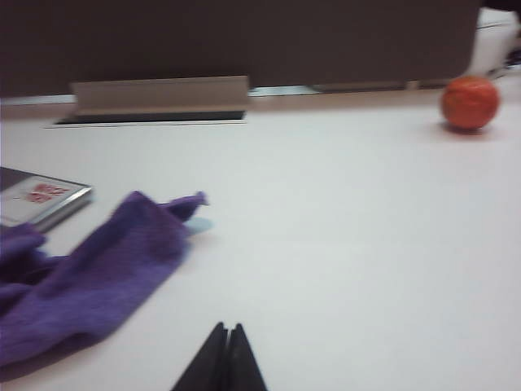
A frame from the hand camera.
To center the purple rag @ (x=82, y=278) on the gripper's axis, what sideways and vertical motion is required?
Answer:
14.3 centimeters left; 13.4 centimeters down
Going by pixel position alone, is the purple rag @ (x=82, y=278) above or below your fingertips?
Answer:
above
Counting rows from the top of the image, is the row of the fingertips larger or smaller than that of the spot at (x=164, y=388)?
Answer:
smaller
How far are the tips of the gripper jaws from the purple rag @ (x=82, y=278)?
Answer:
25.1 centimeters
